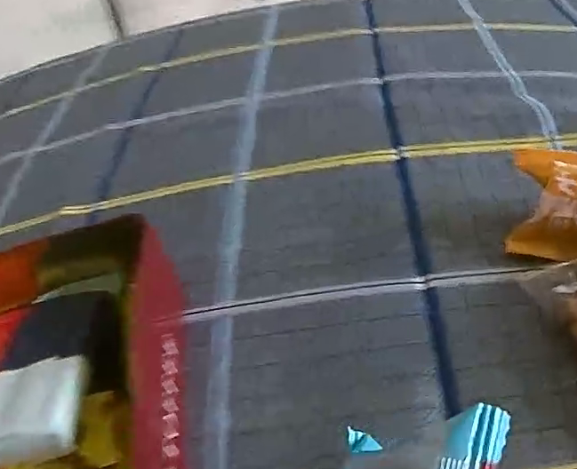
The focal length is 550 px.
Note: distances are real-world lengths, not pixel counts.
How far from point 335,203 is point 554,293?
0.138 meters

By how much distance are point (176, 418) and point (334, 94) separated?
28.4 cm

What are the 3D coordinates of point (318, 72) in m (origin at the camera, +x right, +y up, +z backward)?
(0.021, 0.139, -0.451)

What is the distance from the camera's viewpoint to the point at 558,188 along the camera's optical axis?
9.70 inches

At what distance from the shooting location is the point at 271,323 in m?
0.264

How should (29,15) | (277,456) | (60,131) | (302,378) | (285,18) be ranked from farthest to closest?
(29,15), (285,18), (60,131), (302,378), (277,456)

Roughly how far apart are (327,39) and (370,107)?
0.479ft

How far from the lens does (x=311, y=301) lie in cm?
26.9

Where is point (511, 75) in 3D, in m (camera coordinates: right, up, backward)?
(0.173, 0.136, -0.406)

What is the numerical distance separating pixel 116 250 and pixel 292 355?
11.2cm

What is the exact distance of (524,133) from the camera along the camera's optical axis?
0.344 m

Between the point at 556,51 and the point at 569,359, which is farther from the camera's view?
the point at 556,51

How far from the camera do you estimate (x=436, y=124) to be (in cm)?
36.4

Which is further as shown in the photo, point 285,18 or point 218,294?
point 285,18

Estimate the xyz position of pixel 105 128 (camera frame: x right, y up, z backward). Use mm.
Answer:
(-163, 97, -458)

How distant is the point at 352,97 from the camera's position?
16.14 inches

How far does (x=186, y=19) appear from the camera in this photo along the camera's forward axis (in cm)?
107.1

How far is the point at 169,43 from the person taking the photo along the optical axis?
0.576 meters

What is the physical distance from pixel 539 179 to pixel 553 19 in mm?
338

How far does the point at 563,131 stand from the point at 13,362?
36.4 cm

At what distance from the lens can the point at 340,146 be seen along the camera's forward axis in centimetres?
36.3

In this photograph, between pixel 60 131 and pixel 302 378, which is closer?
pixel 302 378

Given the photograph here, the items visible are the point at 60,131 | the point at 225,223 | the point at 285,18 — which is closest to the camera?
the point at 225,223
